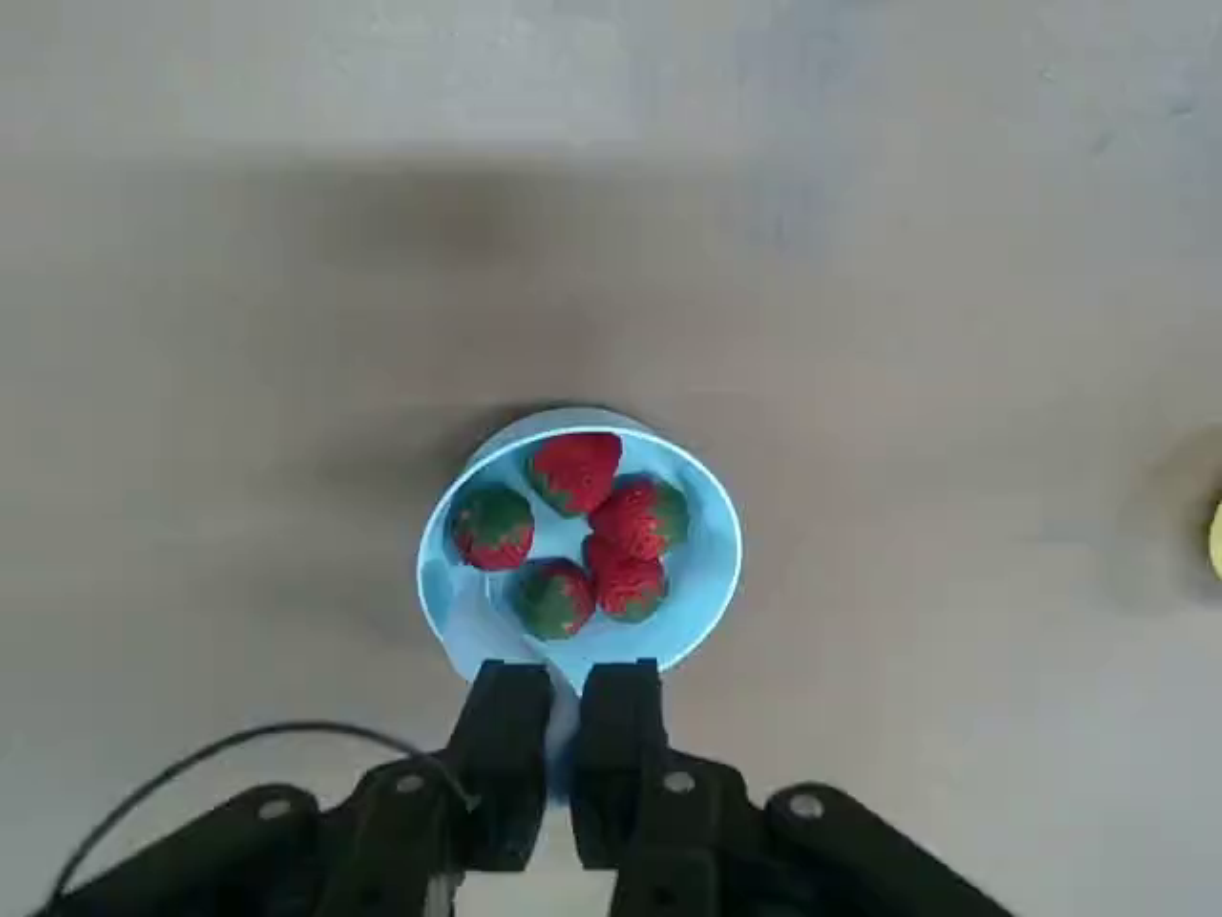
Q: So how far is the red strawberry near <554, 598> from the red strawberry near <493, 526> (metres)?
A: approx. 0.04 meters
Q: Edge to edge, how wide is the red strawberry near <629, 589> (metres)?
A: approx. 0.03 meters
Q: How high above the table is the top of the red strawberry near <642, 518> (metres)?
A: approx. 0.04 meters
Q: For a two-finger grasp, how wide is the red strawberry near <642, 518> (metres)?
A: approx. 0.03 meters
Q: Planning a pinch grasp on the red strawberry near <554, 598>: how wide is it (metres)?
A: approx. 0.03 meters
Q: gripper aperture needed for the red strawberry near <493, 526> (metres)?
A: approx. 0.03 meters
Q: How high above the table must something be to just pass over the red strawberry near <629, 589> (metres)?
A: approx. 0.04 meters
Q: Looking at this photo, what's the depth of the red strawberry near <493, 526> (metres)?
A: approx. 0.27 meters
